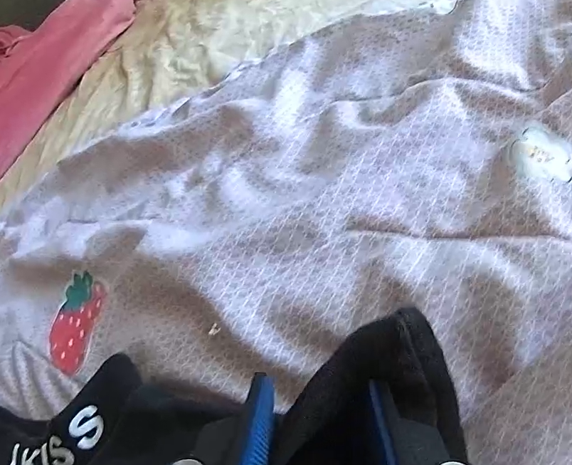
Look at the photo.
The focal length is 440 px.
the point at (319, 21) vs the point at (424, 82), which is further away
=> Ranking the point at (319, 21) and the point at (424, 82) by depth, the farther comes out as the point at (319, 21).
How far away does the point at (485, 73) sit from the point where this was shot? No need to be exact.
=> From the viewpoint of this photo, the point at (485, 73) is 218 mm away.
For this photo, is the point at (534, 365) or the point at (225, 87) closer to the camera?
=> Of the point at (534, 365) and the point at (225, 87), nearest the camera position is the point at (534, 365).
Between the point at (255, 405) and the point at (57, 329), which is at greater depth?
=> Comparing the point at (57, 329) and the point at (255, 405), the more distant object is the point at (57, 329).
